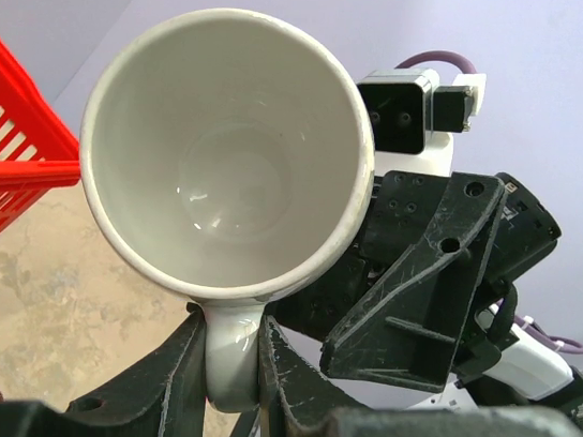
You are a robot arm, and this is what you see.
Compute the norm of the vector from the white mug near 226,139 to the handle near 232,366. In centimetres, please. Digits only.
8.2
Would the white mug go between two walls 12 cm apart?
yes
How far into the scene is the white mug, counting from the camera? In centimetres, please. Digits only.
15.5
What distance separates the handle near 232,366 from the camera? In centimetres, please. Digits only.
12.9
